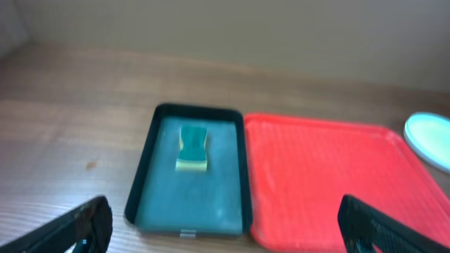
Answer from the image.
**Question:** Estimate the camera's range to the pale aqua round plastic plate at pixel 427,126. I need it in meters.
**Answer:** 0.602 meters

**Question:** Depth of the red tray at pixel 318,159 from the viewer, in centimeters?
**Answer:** 48.3 centimeters

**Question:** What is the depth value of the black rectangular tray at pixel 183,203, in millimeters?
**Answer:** 375 millimeters

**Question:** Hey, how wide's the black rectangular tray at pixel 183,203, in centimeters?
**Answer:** 18.7 centimeters

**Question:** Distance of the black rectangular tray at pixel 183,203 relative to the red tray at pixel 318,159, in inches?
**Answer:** 11.5 inches

